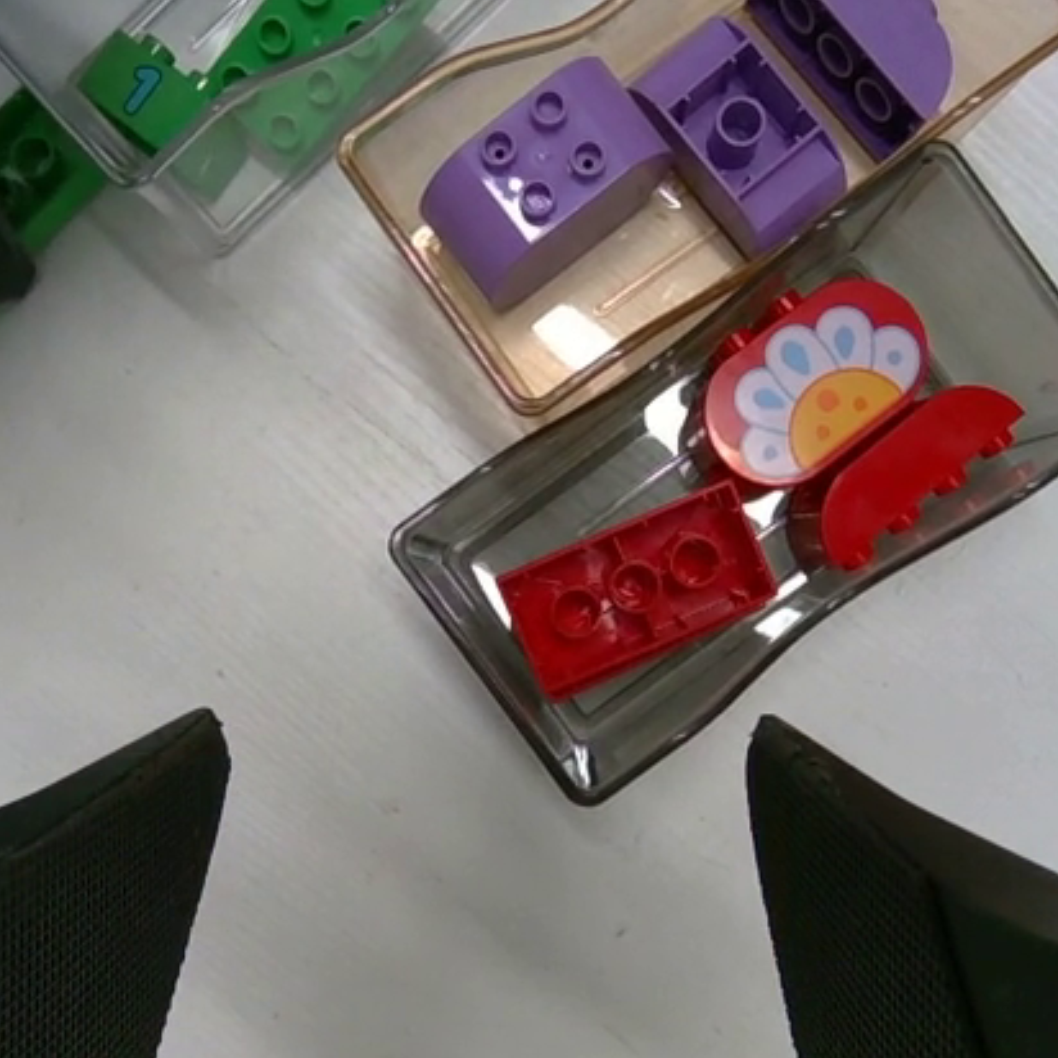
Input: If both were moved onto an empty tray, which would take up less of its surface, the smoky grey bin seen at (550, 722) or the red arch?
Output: The red arch.
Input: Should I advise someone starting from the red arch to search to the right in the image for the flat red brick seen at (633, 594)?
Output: No.
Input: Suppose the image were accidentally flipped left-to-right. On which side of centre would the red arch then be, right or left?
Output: Left.
